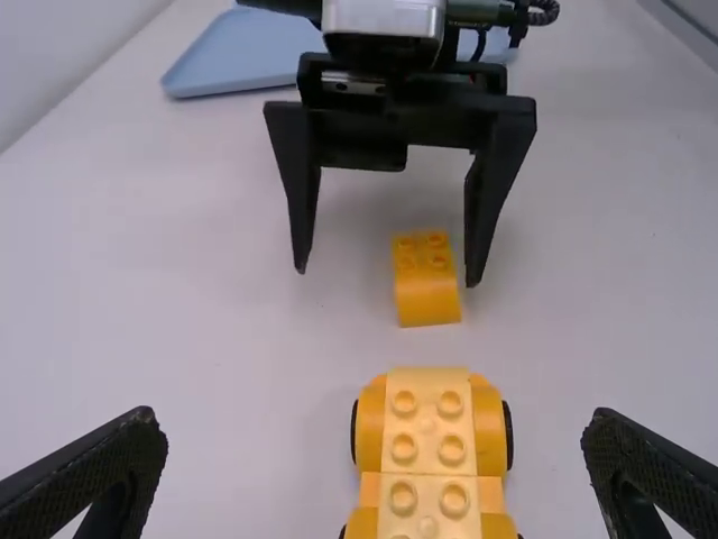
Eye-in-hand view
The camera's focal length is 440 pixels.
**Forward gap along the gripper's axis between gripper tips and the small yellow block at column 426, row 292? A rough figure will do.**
The approach-axis offset between the TCP and the small yellow block at column 426, row 292 is 0.12 m.

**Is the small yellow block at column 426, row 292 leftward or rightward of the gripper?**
Measured against the claw, the small yellow block at column 426, row 292 lies right.

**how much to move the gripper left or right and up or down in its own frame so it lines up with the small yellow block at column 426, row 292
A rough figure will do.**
In the gripper's own frame, pointing the fingers straight at the small yellow block at column 426, row 292 calls for a shift of 0.03 m to the right and 0.03 m down.

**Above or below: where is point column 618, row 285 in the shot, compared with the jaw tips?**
In the shot, point column 618, row 285 is above the jaw tips.

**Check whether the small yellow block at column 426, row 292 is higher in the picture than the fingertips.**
Yes.

